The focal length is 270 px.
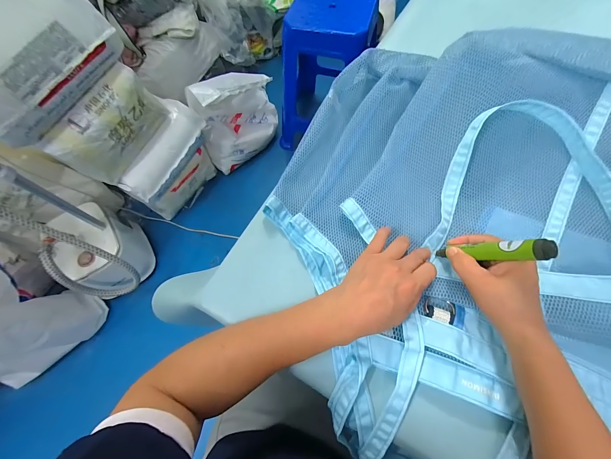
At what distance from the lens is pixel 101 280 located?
2.910 ft

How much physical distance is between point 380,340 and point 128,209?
124.9 cm

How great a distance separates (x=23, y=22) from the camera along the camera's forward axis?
1.885ft

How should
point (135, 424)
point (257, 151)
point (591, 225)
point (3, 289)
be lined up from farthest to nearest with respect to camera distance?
1. point (257, 151)
2. point (3, 289)
3. point (591, 225)
4. point (135, 424)

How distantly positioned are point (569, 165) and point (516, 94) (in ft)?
0.376

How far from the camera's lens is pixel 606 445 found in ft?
0.698

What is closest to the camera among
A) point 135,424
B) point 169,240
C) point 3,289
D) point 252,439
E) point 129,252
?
point 135,424

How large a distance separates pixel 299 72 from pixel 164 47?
55.8 cm

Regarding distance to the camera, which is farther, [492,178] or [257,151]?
[257,151]

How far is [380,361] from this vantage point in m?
0.291

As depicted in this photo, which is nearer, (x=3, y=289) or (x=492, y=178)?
(x=492, y=178)

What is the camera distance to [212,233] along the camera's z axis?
3.954 ft

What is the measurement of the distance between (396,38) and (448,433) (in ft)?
2.151

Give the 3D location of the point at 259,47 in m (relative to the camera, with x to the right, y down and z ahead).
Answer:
(-0.248, -0.975, 1.432)

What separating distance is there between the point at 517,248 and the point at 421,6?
1.934 feet

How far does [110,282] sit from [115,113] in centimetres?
55.7

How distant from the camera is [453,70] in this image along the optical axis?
365 mm

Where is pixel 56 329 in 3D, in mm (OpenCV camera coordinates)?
(-730, 292, 782)

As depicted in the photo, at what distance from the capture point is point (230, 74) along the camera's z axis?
1.045m

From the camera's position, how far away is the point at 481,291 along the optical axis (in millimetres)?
266

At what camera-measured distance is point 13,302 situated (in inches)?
28.07

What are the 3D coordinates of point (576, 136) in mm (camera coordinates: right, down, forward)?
(325, -112, 320)

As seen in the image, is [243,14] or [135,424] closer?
[135,424]
